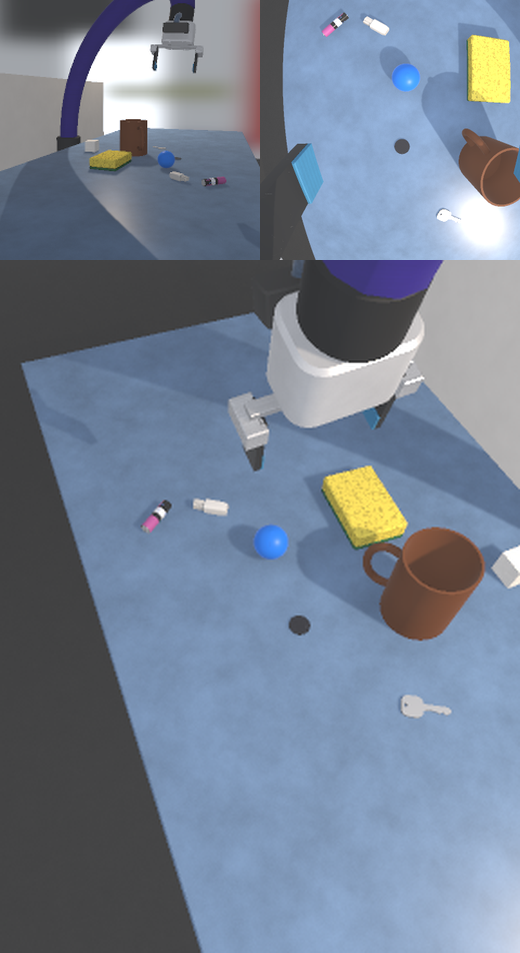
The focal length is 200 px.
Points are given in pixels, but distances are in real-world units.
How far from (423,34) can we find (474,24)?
0.096m

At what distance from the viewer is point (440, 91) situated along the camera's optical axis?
318 millimetres

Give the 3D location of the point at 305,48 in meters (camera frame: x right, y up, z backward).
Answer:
(-0.154, 0.142, -0.320)

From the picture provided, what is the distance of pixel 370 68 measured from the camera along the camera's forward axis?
31.9cm

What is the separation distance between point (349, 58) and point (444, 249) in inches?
15.98

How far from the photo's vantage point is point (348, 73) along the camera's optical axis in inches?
12.68

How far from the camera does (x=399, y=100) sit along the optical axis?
0.323m

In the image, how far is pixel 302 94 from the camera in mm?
330

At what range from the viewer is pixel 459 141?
12.85 inches

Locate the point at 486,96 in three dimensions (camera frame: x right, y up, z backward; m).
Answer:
(0.150, 0.052, -0.288)

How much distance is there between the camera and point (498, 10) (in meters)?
0.293

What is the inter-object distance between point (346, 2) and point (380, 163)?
289 millimetres

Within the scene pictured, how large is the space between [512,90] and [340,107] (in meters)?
0.302

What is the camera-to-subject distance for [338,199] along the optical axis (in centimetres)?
35.0

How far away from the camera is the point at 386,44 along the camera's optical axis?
0.313m

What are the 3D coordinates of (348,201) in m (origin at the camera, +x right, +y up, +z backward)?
(-0.078, -0.128, -0.349)
